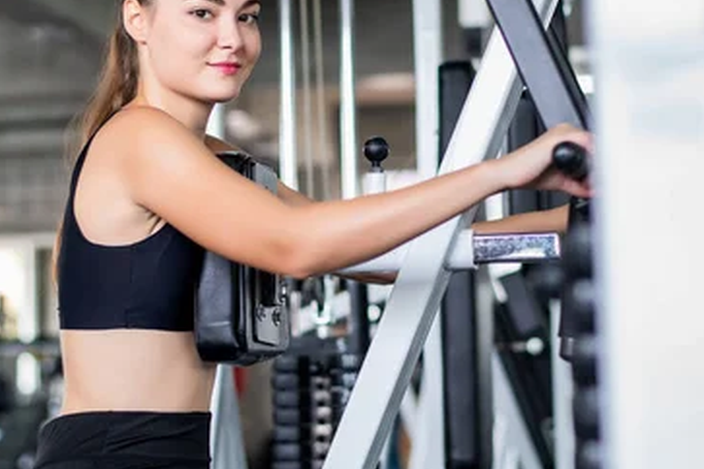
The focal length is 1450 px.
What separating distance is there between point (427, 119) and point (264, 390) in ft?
27.7

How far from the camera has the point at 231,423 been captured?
247cm

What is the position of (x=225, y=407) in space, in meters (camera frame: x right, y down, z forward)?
(-0.20, 0.28, 2.38)

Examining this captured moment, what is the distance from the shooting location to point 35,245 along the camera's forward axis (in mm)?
14847

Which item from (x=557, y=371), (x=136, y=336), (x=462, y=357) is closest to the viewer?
(x=136, y=336)

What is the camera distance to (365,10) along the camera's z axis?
984 centimetres

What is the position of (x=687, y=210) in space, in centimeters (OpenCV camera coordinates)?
(20, -1, 86)

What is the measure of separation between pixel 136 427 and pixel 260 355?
0.55 feet

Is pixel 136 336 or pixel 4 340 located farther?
pixel 4 340

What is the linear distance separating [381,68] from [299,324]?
6759 millimetres

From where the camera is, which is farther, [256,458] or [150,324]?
[256,458]

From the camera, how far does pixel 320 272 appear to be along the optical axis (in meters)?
1.38

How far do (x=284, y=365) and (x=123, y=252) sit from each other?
1.07m

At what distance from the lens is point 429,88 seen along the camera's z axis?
9.89 ft

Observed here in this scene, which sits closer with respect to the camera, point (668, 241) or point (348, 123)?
point (668, 241)

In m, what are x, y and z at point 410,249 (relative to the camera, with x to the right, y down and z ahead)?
(0.07, 0.02, 1.63)

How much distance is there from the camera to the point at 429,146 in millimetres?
2939

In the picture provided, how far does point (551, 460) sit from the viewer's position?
13.5 feet

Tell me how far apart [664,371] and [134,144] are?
778 mm

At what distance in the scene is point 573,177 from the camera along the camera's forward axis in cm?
120

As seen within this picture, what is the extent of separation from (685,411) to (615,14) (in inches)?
9.7

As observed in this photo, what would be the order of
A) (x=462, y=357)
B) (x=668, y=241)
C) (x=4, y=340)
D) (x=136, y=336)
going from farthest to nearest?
1. (x=4, y=340)
2. (x=462, y=357)
3. (x=136, y=336)
4. (x=668, y=241)

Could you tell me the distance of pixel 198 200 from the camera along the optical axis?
4.69ft
